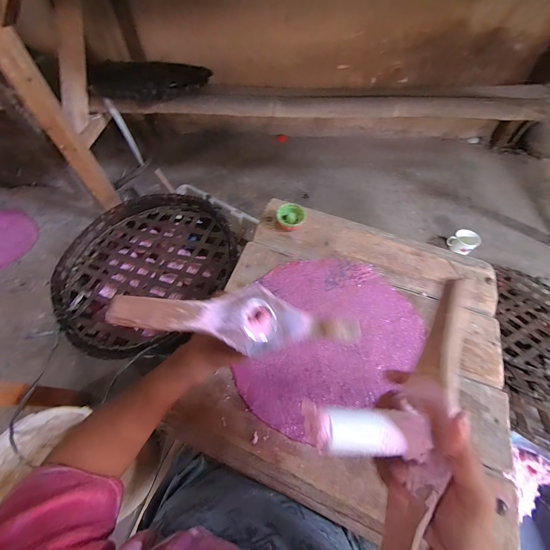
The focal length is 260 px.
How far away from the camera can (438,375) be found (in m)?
0.231

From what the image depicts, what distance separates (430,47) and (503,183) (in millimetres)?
656

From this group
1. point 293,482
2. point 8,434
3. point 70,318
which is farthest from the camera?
point 70,318

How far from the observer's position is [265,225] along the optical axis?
23.70 inches

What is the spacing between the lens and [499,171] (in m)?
1.235

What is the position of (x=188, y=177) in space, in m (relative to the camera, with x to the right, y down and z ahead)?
(-0.393, -0.443, 1.196)

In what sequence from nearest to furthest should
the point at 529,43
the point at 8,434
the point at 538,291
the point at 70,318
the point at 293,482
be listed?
the point at 293,482 < the point at 8,434 < the point at 70,318 < the point at 538,291 < the point at 529,43

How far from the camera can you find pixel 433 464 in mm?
215

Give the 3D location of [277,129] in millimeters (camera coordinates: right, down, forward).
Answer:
(13, -751, 1365)

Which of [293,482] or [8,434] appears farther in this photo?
[8,434]

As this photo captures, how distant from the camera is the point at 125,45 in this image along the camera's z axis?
3.617 feet

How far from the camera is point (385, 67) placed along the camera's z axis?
112.6cm

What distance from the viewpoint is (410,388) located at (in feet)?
0.832

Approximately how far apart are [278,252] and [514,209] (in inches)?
45.86

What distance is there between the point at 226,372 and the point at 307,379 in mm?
133

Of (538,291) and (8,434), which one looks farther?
(538,291)

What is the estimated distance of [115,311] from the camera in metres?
0.220

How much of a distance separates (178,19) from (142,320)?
4.234ft

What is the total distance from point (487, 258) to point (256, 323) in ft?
3.640

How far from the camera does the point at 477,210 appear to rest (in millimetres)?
1131

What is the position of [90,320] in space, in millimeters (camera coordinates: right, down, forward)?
(-438, 108, 625)

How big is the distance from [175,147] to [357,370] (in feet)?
4.345

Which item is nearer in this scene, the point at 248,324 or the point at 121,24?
the point at 248,324
